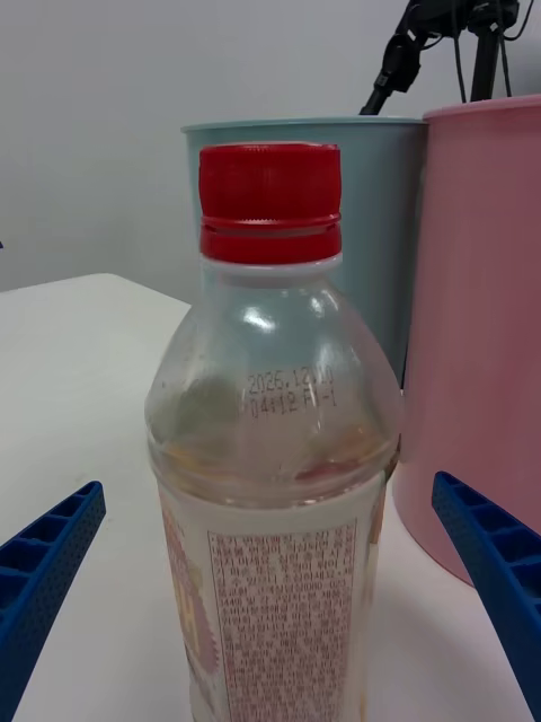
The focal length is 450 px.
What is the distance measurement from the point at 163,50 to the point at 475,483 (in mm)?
1535

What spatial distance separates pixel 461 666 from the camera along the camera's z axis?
19.4cm

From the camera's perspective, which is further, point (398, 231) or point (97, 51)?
point (97, 51)

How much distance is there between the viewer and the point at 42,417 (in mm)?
388

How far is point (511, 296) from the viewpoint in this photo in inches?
6.54

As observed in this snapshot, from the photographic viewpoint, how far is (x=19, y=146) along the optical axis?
1152 mm

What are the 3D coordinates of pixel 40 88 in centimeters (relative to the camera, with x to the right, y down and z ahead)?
(-59.0, -72.2, 114.2)

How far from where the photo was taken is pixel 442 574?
0.776ft

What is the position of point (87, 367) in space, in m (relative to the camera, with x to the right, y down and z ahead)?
(-0.193, 0.003, 0.479)

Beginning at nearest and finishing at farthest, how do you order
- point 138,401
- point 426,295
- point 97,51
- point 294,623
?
point 294,623, point 426,295, point 138,401, point 97,51

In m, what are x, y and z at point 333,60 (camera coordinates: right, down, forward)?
(0.266, -1.204, 1.730)

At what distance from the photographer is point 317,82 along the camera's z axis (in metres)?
1.72

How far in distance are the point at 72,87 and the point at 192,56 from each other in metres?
0.40

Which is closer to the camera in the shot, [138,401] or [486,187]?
[486,187]

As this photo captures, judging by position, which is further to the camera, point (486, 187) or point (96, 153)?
point (96, 153)

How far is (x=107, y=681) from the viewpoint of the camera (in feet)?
0.63

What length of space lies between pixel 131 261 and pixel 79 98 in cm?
46.8

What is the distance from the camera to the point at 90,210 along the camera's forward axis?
1.31 meters

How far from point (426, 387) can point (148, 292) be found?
58.4 cm

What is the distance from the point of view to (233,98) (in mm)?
1501

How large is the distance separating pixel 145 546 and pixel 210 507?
187 millimetres

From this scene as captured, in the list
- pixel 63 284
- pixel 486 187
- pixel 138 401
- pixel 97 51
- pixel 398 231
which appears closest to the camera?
pixel 486 187

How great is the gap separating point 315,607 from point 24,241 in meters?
1.37
